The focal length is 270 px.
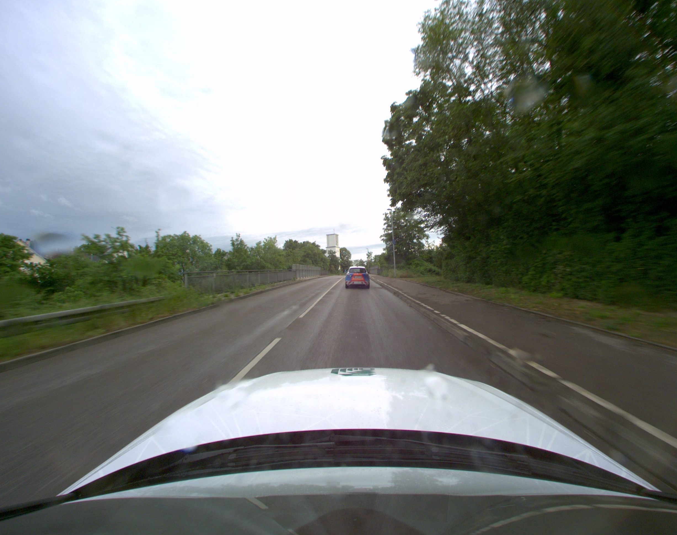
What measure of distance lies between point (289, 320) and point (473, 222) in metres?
9.91

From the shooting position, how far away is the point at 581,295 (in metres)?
7.33

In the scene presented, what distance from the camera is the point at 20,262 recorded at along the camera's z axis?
2927 centimetres

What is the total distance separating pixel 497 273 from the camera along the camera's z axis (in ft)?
38.1

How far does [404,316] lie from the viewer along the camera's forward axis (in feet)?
25.8

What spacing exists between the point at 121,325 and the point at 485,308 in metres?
9.75

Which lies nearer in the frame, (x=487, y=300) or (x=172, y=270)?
(x=487, y=300)

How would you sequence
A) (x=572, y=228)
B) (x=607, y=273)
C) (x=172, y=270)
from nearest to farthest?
(x=607, y=273) → (x=572, y=228) → (x=172, y=270)

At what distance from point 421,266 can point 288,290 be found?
2489cm

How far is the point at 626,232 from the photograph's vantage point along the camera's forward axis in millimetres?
6165

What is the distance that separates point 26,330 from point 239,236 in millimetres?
43570

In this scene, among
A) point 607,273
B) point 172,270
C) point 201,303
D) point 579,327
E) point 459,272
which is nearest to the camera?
point 579,327

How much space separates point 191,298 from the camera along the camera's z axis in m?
10.3

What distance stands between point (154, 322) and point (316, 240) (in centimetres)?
7291

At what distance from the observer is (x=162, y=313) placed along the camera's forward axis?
8.55 metres

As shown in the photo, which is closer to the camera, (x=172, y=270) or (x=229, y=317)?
(x=229, y=317)

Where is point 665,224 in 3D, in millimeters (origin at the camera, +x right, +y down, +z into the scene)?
(6970, -898, 5415)

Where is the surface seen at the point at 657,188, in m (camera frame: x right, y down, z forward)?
(6.48, -1.57, 5.16)

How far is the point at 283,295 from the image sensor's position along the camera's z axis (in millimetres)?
14845

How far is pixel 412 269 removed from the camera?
34.4 metres

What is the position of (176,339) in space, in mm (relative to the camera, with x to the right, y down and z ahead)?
(-3512, 1542, 5978)

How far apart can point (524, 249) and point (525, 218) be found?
121cm

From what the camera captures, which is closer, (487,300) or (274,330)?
(274,330)
